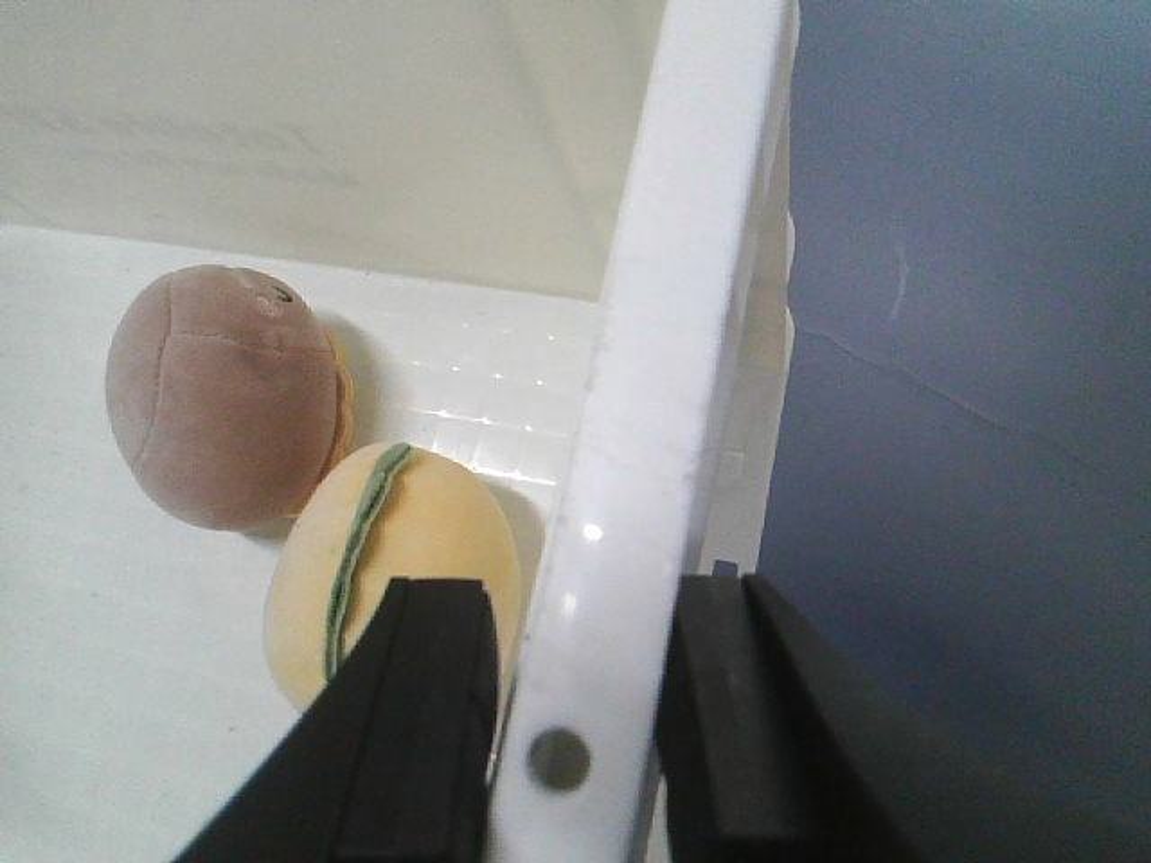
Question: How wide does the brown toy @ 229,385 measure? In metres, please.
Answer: 0.078 m

